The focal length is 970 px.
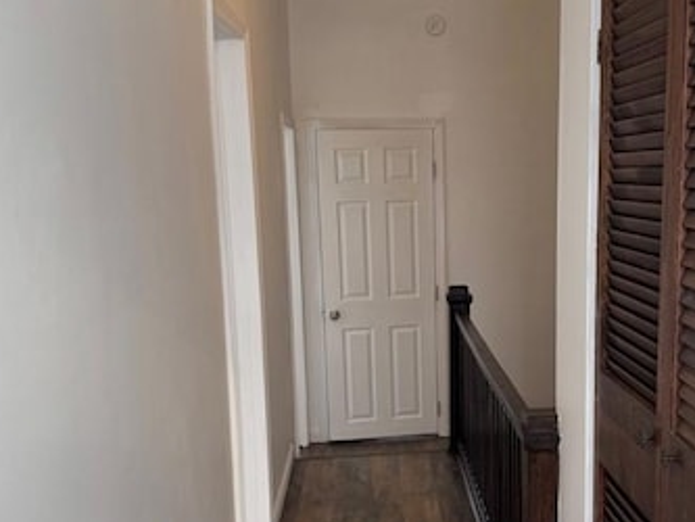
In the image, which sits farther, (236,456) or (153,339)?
(236,456)

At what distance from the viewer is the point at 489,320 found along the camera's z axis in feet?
19.2

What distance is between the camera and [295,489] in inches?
192

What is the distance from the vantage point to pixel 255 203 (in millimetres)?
4066

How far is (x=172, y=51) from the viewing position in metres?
2.49

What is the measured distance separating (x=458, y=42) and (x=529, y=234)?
3.89 feet

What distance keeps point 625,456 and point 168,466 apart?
1.02m

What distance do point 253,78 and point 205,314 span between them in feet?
5.12

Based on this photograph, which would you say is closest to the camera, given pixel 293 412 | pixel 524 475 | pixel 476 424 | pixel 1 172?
pixel 1 172

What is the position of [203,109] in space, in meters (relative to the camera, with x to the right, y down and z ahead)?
(-0.41, -0.43, 2.92)

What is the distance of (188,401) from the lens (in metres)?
2.53

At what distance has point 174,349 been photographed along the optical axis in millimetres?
2368

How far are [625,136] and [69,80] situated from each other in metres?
1.01

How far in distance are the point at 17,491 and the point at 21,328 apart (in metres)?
0.21

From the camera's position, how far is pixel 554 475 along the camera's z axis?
245 cm

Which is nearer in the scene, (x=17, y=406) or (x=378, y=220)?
(x=17, y=406)

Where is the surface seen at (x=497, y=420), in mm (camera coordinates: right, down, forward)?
(524, 557, 3331)

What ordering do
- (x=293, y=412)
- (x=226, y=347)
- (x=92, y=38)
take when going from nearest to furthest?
(x=92, y=38), (x=226, y=347), (x=293, y=412)

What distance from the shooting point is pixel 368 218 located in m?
5.69

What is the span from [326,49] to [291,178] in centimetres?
84

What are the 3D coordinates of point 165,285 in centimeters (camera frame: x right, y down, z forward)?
(-42, 6, 230)

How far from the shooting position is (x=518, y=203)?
5780 millimetres

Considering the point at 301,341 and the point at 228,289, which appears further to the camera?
the point at 301,341
